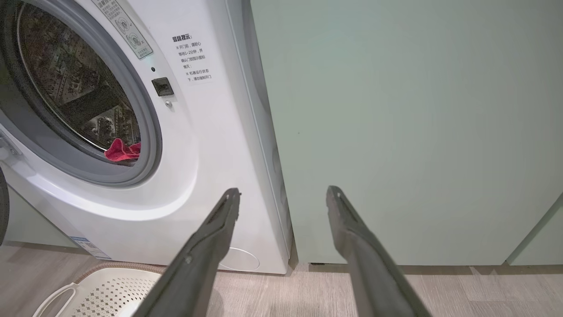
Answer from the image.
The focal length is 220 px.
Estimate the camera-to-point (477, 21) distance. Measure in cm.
18.6
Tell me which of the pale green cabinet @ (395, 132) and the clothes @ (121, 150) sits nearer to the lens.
pale green cabinet
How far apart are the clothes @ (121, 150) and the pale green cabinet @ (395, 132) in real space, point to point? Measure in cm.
52.8
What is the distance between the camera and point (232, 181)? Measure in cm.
33.7
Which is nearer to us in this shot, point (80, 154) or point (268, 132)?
point (268, 132)
